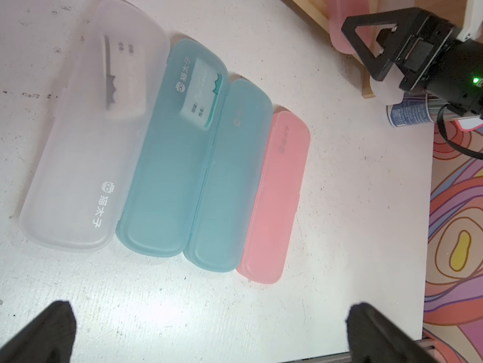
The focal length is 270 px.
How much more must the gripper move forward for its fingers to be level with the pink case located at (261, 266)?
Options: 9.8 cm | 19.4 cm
19.4 cm
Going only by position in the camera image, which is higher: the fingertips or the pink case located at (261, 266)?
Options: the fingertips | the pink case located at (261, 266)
the pink case located at (261, 266)
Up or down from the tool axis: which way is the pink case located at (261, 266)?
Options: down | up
down
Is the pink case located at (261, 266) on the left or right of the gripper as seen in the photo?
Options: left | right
right
